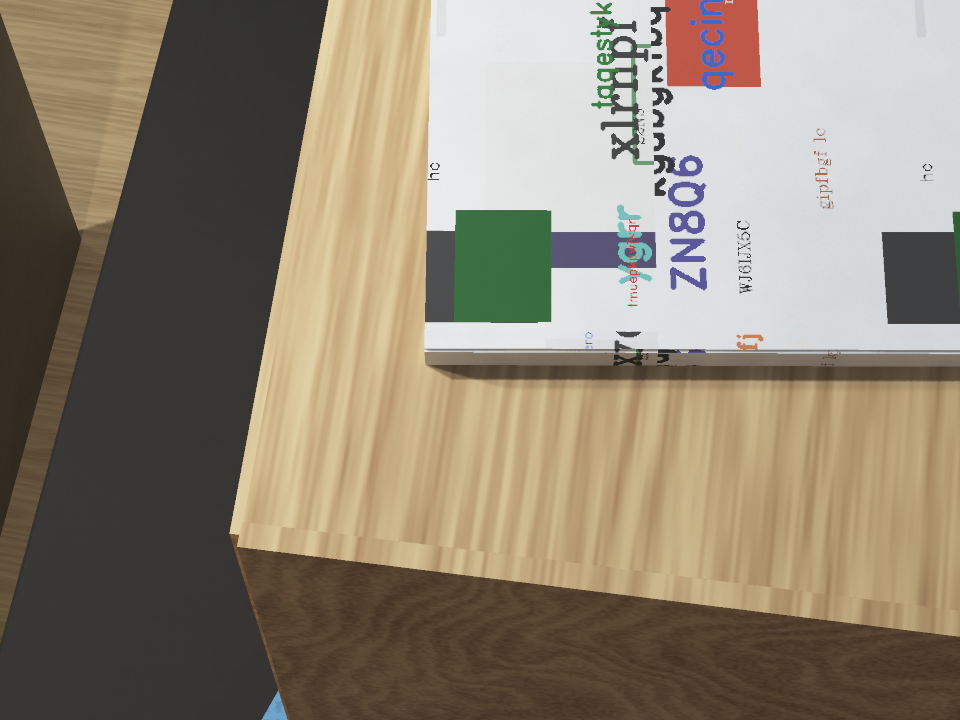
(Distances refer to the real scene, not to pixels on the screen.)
<question>what is distance between the spot at [628, 275] and the spot at [897, 371]
No need to be exact.</question>
<answer>0.10 meters</answer>
<question>Estimate, in the real 3D scene, the distance from the spot at [824, 165] to the spot at [362, 173]. No need to be exact.</question>
<answer>0.17 meters</answer>
<question>Report the depth value at the spot at [824, 165]. No need to be exact.</question>
<answer>0.88 meters</answer>
